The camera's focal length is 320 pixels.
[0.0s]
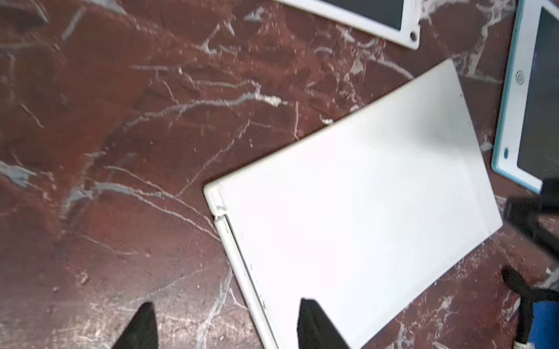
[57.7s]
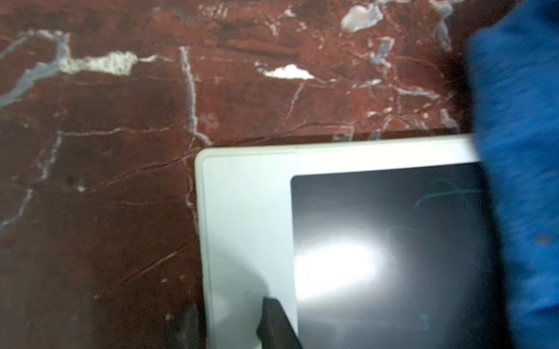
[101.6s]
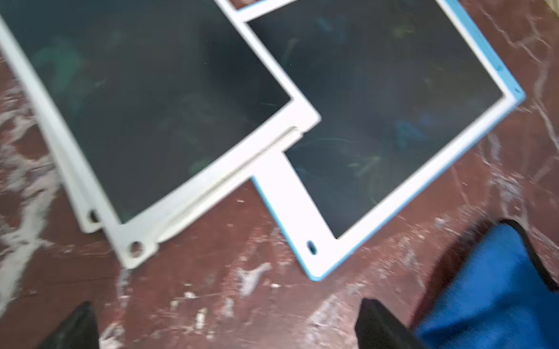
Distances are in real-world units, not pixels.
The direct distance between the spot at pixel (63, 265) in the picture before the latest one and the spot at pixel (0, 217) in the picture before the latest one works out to 2 centimetres.
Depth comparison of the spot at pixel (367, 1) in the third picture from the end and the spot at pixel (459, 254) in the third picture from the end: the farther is the spot at pixel (459, 254) in the third picture from the end.
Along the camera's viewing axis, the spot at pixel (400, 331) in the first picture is 30 centimetres out.
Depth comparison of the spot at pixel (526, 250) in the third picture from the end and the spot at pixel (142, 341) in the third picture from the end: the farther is the spot at pixel (526, 250) in the third picture from the end.
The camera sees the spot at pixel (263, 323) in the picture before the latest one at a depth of 10 centimetres.
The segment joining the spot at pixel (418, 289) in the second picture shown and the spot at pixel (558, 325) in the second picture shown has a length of 4 centimetres.
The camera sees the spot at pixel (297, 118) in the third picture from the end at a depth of 24 centimetres.
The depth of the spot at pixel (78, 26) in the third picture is 19 centimetres.
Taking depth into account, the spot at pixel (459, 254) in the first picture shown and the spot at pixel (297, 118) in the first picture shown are 20 centimetres apart.
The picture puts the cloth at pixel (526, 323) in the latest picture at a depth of 26 centimetres.
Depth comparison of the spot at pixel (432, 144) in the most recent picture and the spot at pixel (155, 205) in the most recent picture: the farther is the spot at pixel (432, 144) in the most recent picture.
